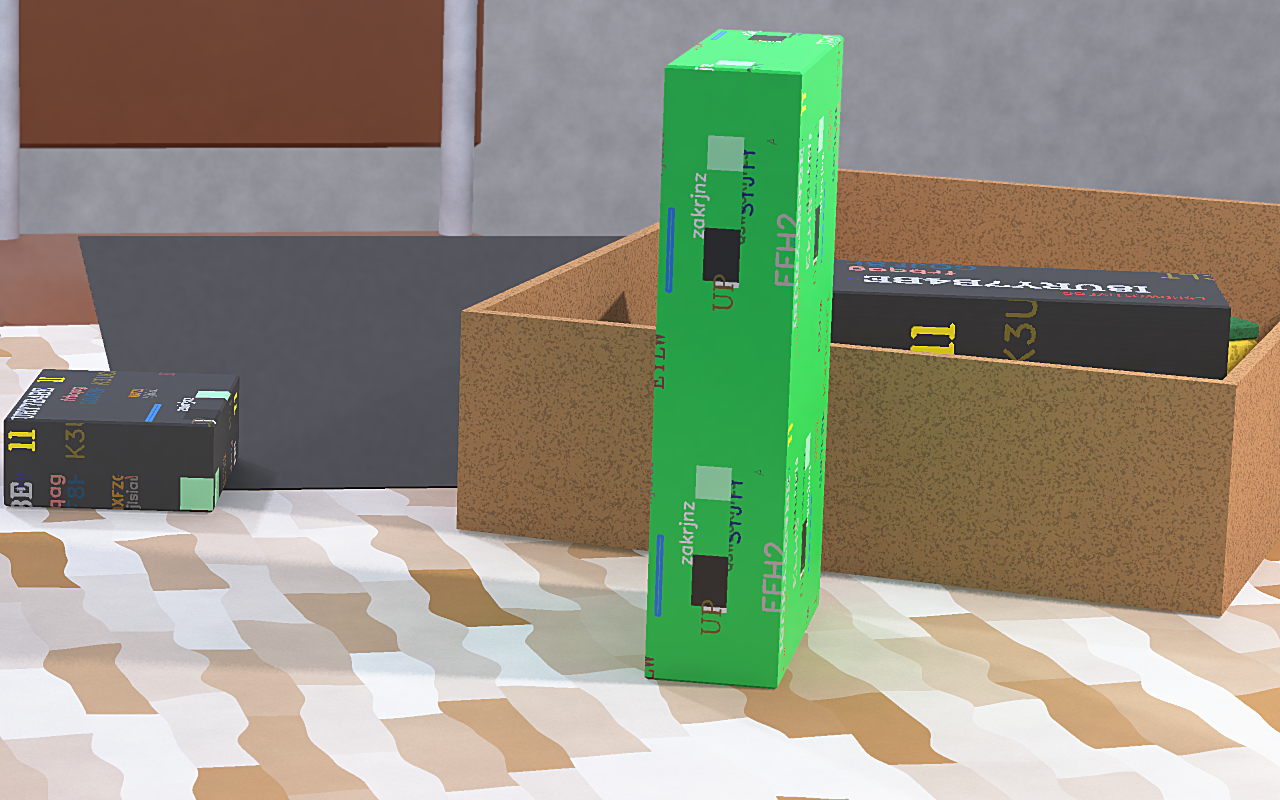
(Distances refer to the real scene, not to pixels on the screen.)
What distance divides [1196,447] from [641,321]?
0.30 metres

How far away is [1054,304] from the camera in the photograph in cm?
132.4

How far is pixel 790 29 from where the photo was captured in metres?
5.19

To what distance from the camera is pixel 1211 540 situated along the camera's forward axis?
3.915 feet

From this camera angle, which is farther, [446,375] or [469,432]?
[446,375]

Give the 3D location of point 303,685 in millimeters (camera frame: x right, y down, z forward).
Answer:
(-97, 82, 1092)

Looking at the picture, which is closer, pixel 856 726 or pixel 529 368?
pixel 856 726

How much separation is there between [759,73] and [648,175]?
4.12 meters

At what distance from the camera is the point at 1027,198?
1577 mm

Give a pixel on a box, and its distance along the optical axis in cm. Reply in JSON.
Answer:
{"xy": [742, 354], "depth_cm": 108.4}

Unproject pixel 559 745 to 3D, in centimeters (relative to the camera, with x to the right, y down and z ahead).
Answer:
(-2.2, 9.5, 104.3)

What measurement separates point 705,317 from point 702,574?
0.08 meters

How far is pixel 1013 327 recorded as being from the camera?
1.33 metres

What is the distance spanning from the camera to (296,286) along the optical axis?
5.611 feet

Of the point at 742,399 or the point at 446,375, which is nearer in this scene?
the point at 742,399

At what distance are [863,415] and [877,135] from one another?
13.294 ft

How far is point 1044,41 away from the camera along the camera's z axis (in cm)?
527.7

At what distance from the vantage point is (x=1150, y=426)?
119.3cm
